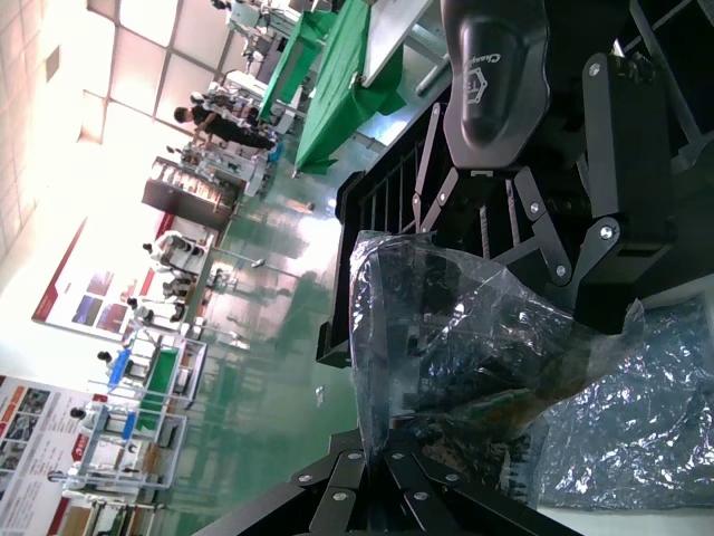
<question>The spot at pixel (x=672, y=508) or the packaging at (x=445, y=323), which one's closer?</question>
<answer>the packaging at (x=445, y=323)</answer>
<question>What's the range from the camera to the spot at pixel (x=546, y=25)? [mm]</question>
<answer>roughly 167 millimeters</answer>
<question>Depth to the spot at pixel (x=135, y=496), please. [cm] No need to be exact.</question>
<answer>roughly 550 centimeters</answer>
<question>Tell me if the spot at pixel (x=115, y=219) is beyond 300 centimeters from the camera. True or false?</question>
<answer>true</answer>
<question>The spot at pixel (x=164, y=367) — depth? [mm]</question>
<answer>roughly 5762 millimeters</answer>
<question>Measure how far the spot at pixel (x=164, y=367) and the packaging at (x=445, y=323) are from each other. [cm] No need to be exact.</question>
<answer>roughly 629 centimeters</answer>
